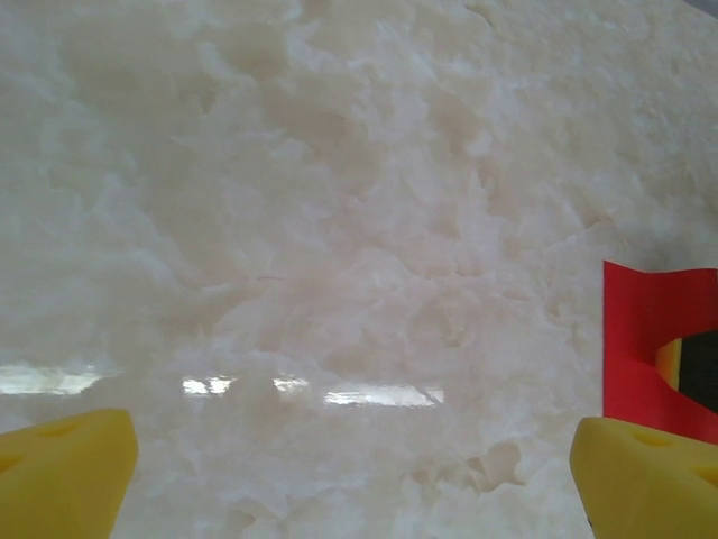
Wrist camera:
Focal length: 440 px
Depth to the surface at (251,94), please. 241 millimetres
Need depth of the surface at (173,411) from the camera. 200 millimetres
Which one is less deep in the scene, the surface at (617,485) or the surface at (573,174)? The surface at (617,485)
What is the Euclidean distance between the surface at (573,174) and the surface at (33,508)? 359 millimetres
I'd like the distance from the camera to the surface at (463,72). 305 millimetres
